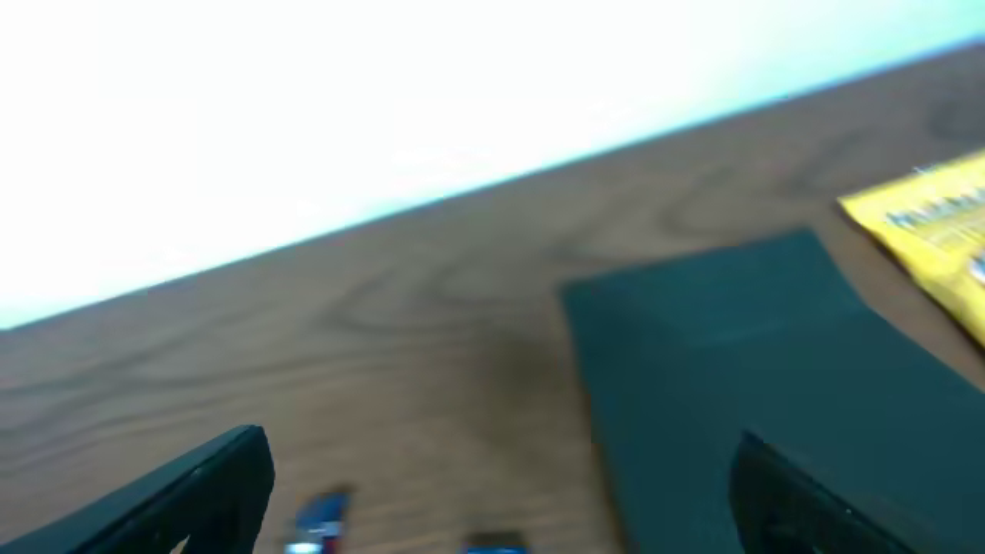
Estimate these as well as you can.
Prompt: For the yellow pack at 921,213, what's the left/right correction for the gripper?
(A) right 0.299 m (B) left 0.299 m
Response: A

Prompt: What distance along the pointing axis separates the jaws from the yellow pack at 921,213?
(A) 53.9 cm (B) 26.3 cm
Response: B

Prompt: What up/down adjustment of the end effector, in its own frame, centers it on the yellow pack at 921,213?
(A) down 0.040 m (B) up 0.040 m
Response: A

